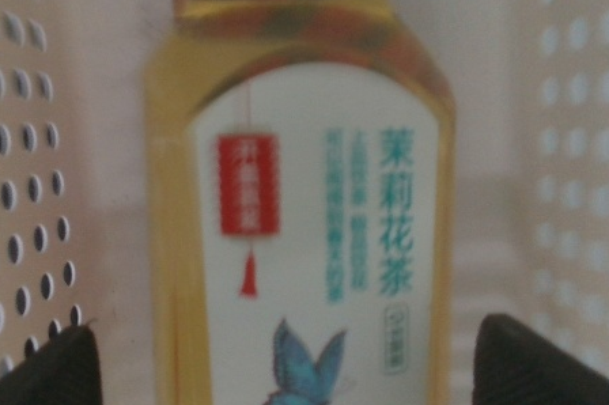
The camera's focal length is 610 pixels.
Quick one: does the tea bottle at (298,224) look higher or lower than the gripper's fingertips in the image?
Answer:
higher
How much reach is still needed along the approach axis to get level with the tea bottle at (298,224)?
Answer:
29 mm
